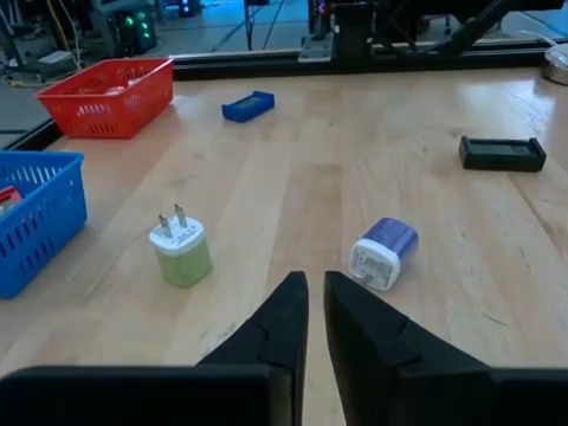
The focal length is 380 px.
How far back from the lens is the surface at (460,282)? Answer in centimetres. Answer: Approximately 23.4 centimetres.
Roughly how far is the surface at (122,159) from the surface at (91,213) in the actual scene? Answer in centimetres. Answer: Approximately 10.1 centimetres.
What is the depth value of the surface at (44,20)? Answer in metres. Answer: Approximately 3.764 metres.
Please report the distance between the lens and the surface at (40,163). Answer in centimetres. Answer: Approximately 29.6 centimetres.
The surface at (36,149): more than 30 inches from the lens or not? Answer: No.
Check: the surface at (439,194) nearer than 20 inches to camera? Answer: Yes.
